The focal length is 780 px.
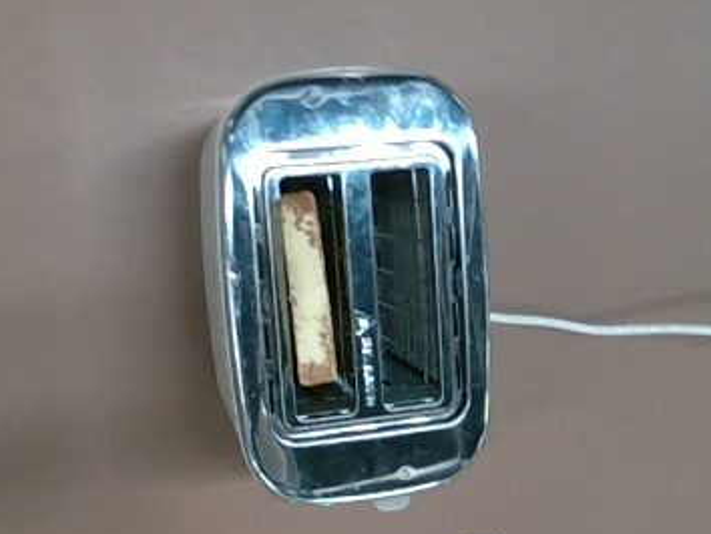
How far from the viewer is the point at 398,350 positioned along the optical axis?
1.700ft

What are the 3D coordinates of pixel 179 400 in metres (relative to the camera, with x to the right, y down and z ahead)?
(-0.139, 0.105, 0.603)

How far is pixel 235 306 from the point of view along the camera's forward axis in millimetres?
433

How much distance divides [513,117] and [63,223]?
1.214 ft

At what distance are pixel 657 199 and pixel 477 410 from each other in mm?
323

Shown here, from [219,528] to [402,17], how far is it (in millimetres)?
436

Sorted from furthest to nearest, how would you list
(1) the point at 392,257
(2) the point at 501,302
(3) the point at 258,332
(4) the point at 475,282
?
(2) the point at 501,302, (1) the point at 392,257, (4) the point at 475,282, (3) the point at 258,332

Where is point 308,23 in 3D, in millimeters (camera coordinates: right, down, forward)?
(-38, -189, 603)

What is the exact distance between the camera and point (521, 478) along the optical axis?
2.251 ft

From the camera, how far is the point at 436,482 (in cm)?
47.0

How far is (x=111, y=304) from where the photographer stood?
0.583m

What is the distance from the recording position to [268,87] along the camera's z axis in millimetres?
427

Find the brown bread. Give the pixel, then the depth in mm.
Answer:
(306, 294), 449 mm

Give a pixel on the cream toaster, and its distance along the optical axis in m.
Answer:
(346, 127), 0.434 m

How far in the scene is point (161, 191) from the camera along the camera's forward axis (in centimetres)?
58.5

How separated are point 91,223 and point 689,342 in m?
0.525

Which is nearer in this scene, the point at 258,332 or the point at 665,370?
the point at 258,332

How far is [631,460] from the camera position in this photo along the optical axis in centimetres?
71.2

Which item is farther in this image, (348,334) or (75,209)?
(75,209)
